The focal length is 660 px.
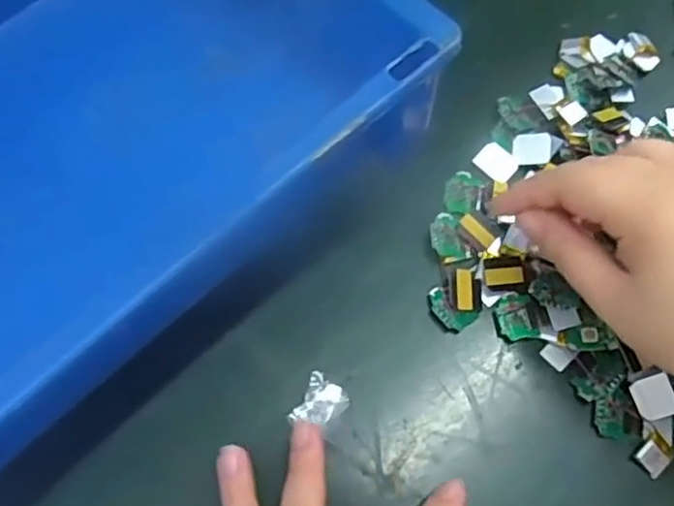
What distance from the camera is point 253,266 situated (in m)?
0.34

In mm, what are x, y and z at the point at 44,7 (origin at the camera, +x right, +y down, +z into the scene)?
(-154, -129, 345)

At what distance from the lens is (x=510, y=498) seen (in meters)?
0.32

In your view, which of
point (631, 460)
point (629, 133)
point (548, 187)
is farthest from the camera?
point (629, 133)

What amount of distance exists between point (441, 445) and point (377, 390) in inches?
1.62

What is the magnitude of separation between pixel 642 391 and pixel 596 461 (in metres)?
0.04

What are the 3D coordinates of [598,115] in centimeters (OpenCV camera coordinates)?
(15.0, -7.8, 37.6)

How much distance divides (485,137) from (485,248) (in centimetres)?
7.1

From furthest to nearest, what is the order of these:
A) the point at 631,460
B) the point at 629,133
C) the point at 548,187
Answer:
the point at 629,133 → the point at 631,460 → the point at 548,187

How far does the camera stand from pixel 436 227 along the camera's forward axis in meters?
0.35

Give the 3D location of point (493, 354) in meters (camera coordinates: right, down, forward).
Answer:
(0.080, 0.052, 0.337)

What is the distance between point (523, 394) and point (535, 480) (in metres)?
0.04

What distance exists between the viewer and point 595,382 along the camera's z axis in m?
0.32

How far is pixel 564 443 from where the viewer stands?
322mm

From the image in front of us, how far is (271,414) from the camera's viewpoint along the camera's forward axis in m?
0.33

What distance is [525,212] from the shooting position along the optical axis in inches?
11.78

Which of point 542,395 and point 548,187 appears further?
point 542,395

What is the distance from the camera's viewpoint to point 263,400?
32.9cm

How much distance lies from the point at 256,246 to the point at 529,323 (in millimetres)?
145

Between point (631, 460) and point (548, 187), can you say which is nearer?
point (548, 187)

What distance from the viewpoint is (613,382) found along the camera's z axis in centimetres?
32.2

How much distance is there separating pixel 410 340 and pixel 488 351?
0.132 ft

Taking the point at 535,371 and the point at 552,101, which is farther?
the point at 552,101
